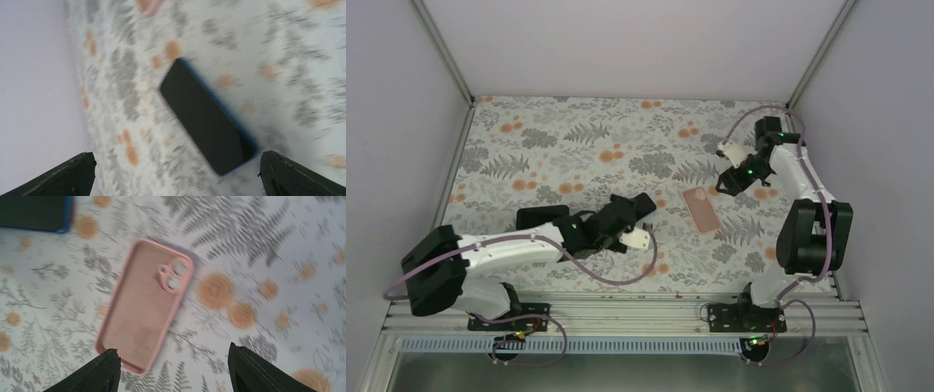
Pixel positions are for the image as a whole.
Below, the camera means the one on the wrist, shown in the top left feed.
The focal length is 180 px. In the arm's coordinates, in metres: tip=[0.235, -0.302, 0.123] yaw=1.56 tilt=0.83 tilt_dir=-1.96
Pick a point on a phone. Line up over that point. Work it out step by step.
Phone: pixel (204, 122)
Where the gripper would land: (261, 117)
Gap right in the picture ≈ -0.064 m
Gap up in the picture ≈ -0.017 m
Picture right, in the arm's axes = (cos(yaw), sin(yaw)) = (cos(1.56), sin(1.56)) = (0.011, 1.000)
Picture up, in the arm's axes = (-sin(yaw), cos(yaw)) = (-1.000, 0.011)
Move = gap right × picture right + gap up × picture up = -0.064 × (0.011, 1.000) + (-0.017) × (-1.000, 0.011) = (0.016, -0.064) m
Goal = tip + move = (0.235, -0.302) + (0.016, -0.064) = (0.251, -0.366) m
Length of the move = √(0.016² + (-0.064)²) = 0.066 m
Lined up to begin with (within 0.02 m)? 0.066 ≥ 0.02, so no
